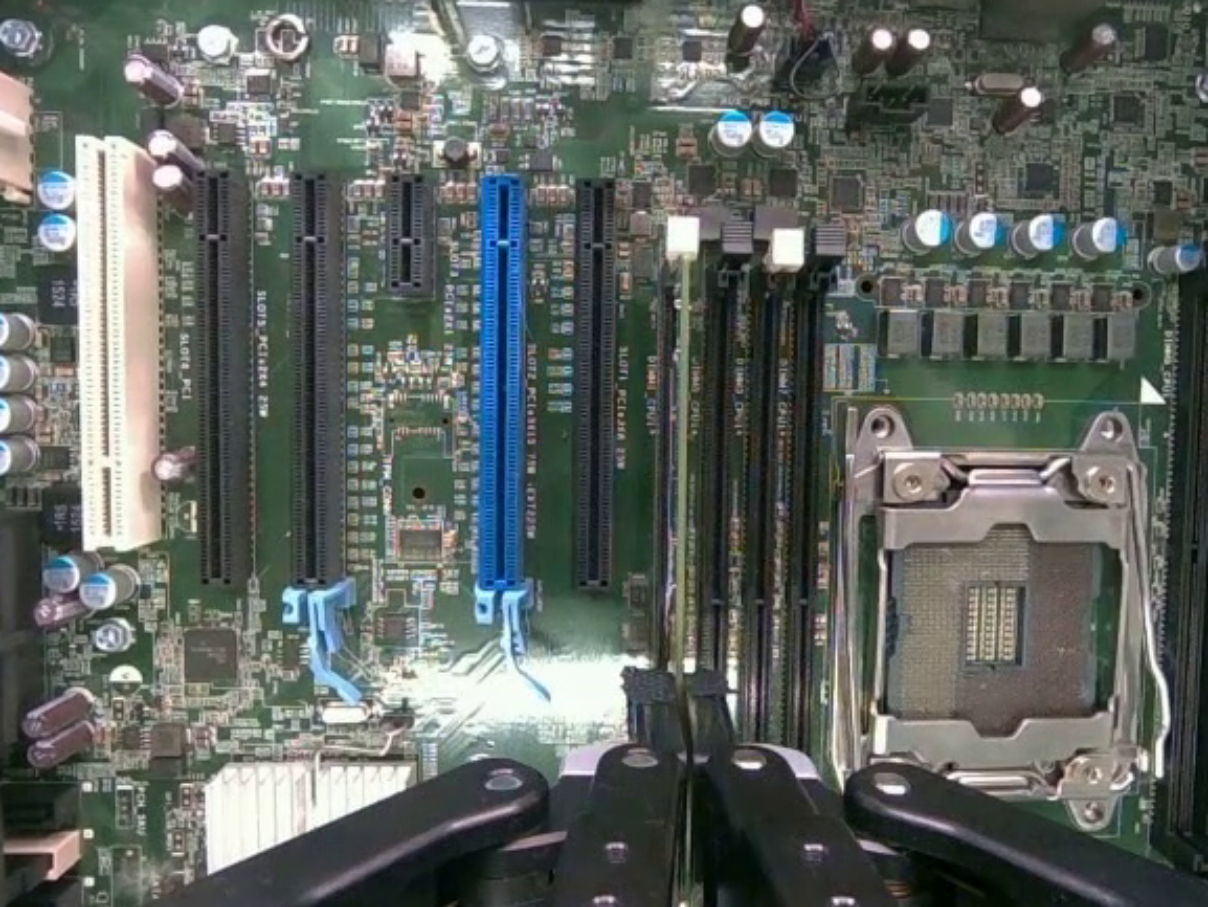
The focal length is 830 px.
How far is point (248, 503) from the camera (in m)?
0.187
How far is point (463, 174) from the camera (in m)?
0.188
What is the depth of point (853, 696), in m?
0.196
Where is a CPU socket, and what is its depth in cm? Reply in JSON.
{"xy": [991, 608], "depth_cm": 19.7}
